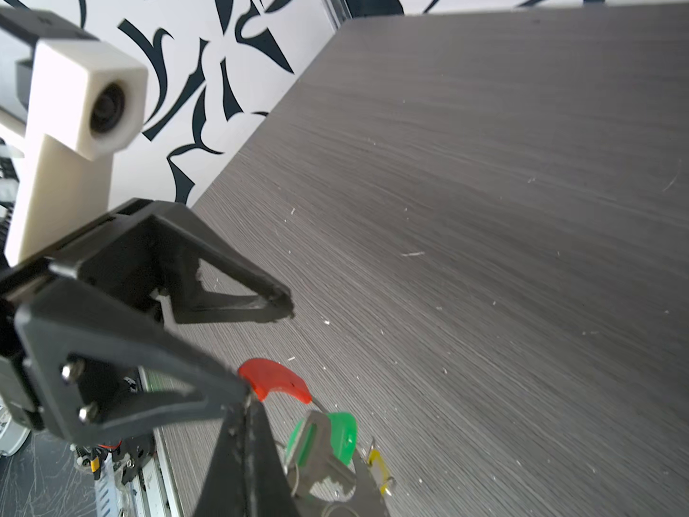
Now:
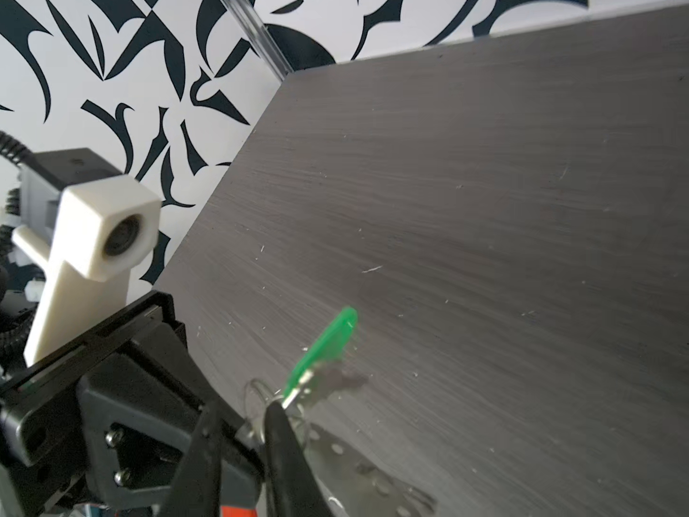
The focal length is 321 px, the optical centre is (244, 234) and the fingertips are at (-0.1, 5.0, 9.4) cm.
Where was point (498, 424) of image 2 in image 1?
[529, 439]
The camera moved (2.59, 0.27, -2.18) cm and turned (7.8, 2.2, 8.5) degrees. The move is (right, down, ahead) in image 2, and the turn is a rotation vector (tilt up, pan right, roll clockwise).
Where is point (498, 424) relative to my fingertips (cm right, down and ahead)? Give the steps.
Match in image 1: (529, 439)
Lens distortion: small
Corrected for the turn = (529, 439) rotated by (-7.8, -2.2, -8.5) degrees = (564, 449)
Disparity in x = 564 - 498 = 66 px
Pixels from centre = 564 - 244 = 320 px
Depth = (focal length · move right - pixels from centre · move ahead) / disparity = (321 · 2.59 - 320 · (-2.18)) / 66 = (831.39 - (-697.6)) / 66 = 1528.99 / 66 = 23.2 cm
Right of the camera ≈ 18.5 cm
Down from the camera ≈ 13.0 cm
From the fingertips = (right, down, depth) - fingertips = (18.5, 13.0, 23.2) - (-0.1, 5.0, 9.4) = (18.6, 8.0, 13.8) cm
Between the fingers? no
